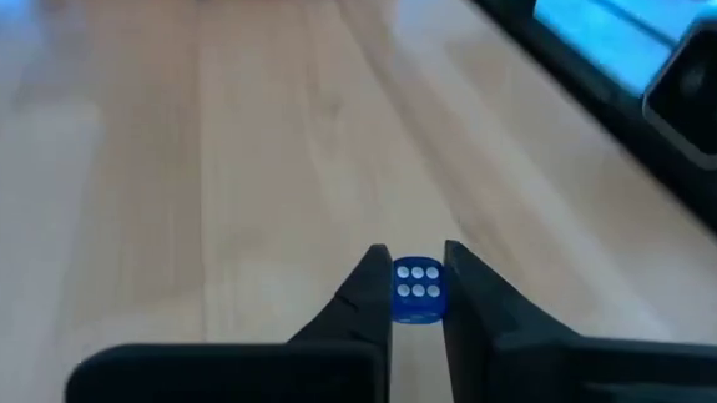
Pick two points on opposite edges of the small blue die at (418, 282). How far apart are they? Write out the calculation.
True size: about 1.5 cm
Endpoints: (418, 257), (418, 323)
Apparent size = 323 - 257 = 66 px
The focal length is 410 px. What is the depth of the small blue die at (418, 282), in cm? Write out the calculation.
Depth = focal length * true size / apparent size = 410 * 1.5 / 66 = 9.3 cm
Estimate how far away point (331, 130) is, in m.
0.202
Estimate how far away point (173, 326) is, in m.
0.132
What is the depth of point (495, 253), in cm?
15.4
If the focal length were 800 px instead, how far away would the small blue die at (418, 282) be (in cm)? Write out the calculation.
Depth = focal length * true size / apparent size = 800 * 1.5 / 66 = 18.2 cm
